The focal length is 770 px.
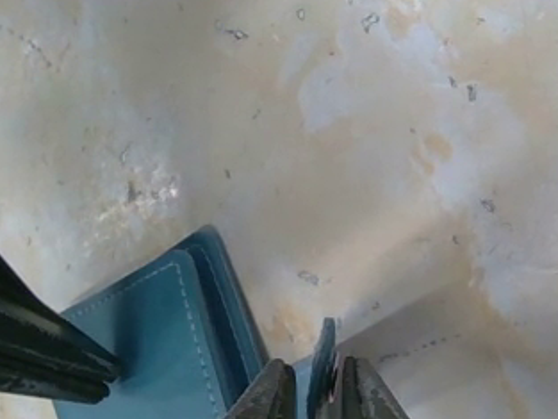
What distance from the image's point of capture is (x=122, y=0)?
21.7cm

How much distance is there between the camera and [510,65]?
0.145m

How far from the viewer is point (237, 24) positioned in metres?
0.190

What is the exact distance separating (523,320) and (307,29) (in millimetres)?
79

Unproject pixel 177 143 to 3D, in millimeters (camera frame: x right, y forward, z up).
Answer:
(-26, 207, 17)

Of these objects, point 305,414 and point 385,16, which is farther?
point 305,414

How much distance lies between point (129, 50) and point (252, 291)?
76mm

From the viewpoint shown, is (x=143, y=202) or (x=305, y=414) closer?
(x=305, y=414)

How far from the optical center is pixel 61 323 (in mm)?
197

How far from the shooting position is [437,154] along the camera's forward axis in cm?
15.6

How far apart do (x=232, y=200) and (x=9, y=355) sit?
6.4cm

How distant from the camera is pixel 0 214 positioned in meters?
0.268

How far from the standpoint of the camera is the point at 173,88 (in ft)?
0.676

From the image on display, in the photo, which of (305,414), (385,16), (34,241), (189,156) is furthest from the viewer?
(34,241)

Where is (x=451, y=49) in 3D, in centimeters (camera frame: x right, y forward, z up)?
(3.4, 15.2, 3.1)

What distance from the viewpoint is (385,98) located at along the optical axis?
0.163m

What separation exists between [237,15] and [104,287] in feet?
0.306

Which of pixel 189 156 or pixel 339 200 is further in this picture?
pixel 189 156

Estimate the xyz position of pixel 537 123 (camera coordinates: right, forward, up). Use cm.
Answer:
(4.8, 14.2, 1.6)

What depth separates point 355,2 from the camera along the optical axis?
0.167 meters

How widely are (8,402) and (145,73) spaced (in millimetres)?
137

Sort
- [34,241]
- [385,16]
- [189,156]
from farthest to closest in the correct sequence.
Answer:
[34,241]
[189,156]
[385,16]

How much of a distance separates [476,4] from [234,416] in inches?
3.56
